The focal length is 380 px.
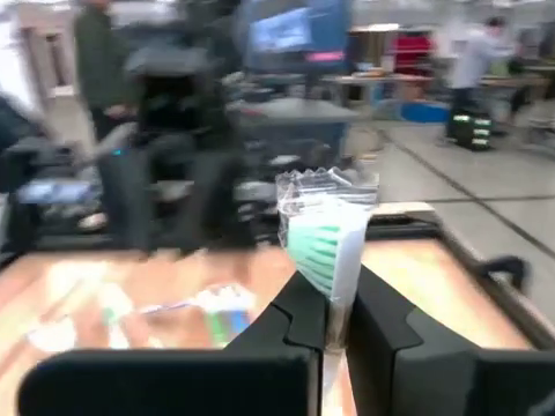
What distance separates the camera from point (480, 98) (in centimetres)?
443.5

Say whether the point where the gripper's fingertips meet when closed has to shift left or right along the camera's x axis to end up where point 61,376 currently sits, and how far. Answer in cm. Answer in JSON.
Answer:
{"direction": "left", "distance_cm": 3.7}

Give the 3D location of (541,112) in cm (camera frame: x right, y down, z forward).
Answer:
(322.8, -116.5, 439.7)

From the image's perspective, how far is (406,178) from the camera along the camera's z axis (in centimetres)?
352.5

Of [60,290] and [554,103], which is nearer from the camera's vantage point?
[60,290]

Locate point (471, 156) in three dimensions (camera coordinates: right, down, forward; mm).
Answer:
(2230, -592, 4199)

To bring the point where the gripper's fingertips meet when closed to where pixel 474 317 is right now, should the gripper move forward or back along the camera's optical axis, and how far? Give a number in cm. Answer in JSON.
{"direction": "forward", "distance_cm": 35.1}

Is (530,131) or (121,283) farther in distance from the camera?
(530,131)

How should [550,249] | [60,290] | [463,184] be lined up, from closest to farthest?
[60,290] < [550,249] < [463,184]

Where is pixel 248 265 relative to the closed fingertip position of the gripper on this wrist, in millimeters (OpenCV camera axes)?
(-62, 72, 492)

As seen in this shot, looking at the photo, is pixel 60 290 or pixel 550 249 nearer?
pixel 60 290

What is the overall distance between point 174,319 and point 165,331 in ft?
0.074

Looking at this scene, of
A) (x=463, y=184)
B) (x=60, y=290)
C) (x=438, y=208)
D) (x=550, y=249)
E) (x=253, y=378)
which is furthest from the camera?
(x=463, y=184)

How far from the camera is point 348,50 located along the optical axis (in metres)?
0.872

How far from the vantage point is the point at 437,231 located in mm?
652

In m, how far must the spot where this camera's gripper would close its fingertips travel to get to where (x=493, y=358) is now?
0.074

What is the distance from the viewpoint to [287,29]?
1029mm

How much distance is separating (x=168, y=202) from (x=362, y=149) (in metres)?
4.493

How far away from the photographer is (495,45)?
161.91 inches

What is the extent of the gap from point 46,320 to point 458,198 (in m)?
3.169

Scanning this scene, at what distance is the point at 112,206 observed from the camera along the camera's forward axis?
0.723 ft

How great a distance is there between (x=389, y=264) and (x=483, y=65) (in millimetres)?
4649

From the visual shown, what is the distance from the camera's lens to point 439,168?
3.797 meters

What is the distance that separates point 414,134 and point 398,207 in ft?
15.879

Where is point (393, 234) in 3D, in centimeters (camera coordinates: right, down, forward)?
(20.8, 4.6, 66.1)

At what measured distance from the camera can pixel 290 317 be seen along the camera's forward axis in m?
0.069

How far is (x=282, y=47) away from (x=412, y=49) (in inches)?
192.15
